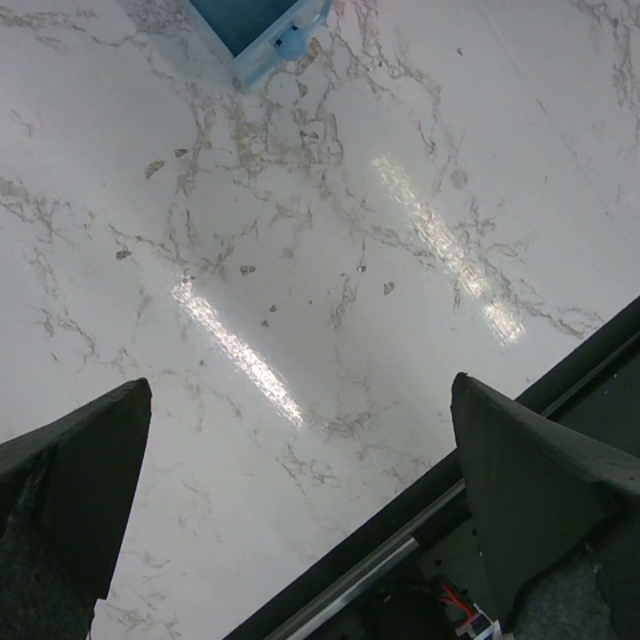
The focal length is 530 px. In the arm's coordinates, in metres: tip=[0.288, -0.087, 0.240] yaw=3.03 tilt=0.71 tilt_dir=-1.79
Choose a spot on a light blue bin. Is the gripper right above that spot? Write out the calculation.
Light blue bin: at (248, 50)
Where the gripper would land: (273, 293)
Error right in the picture ≈ -0.013 m
Error up in the picture ≈ 0.138 m
Picture right, in the arm's axes = (cos(yaw), sin(yaw)) = (cos(3.03), sin(3.03)) = (-0.994, 0.111)
Picture up, in the arm's axes = (-sin(yaw), cos(yaw)) = (-0.111, -0.994)
Move = error right * picture right + error up * picture up = -0.013 * (-0.994, 0.111) + 0.138 * (-0.111, -0.994) = (-0.002, -0.139) m
Goal = tip + move = (0.288, -0.087) + (-0.002, -0.139) = (0.286, -0.226) m
Length of the move = sqrt((-0.002)^2 + (-0.139)^2) = 0.139 m
Lined up (within 0.02 m)? 0.139 >= 0.02, so no
